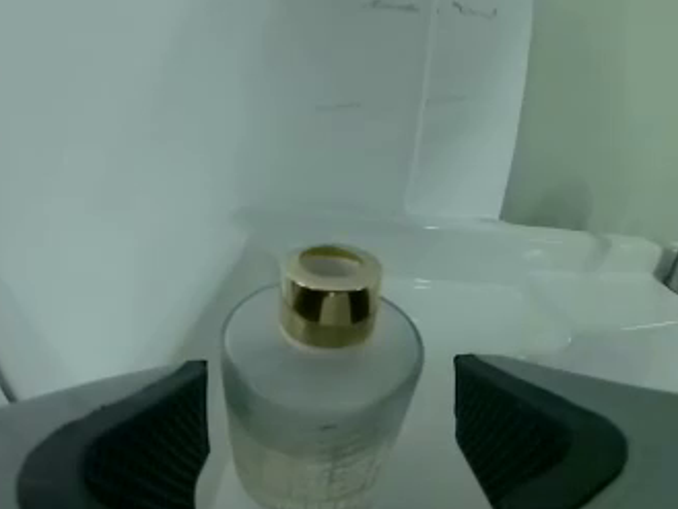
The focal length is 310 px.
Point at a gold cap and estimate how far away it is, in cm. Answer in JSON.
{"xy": [328, 281], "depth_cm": 8.4}
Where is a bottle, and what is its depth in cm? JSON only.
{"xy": [320, 359], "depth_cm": 8.1}
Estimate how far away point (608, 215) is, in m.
0.416
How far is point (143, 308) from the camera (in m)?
0.371
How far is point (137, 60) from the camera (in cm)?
28.1
